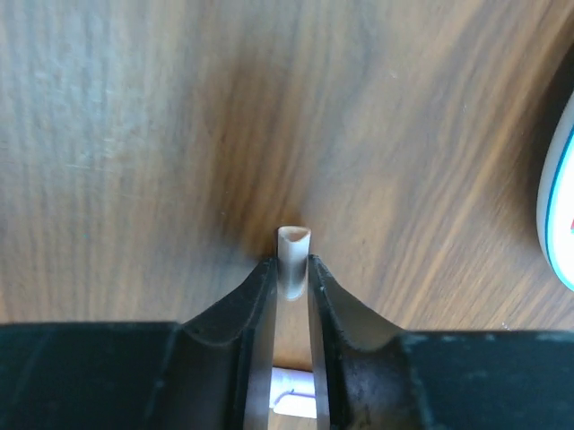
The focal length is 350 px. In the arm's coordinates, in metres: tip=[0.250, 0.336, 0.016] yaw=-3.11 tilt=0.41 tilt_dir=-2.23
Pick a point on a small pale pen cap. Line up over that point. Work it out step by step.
Small pale pen cap: at (292, 255)
Going straight down, the gripper lands at: (290, 262)
Gap right in the picture ~ -0.001 m
Gap up in the picture ~ 0.008 m
Picture right, in the arm's axes = (cos(yaw), sin(yaw)) = (cos(-3.11), sin(-3.11)) = (-1.000, -0.032)
Picture up, in the arm's axes = (-sin(yaw), cos(yaw)) = (0.032, -1.000)
Move = gap right * picture right + gap up * picture up = -0.001 * (-1.000, -0.032) + 0.008 * (0.032, -1.000) = (0.001, -0.008) m
New position = tip + move = (0.250, 0.336) + (0.001, -0.008) = (0.251, 0.328) m
Length of the move = sqrt(0.001**2 + (-0.008)**2) = 0.008 m
Lined up to begin with (within 0.02 m)? 0.008 < 0.02, so yes
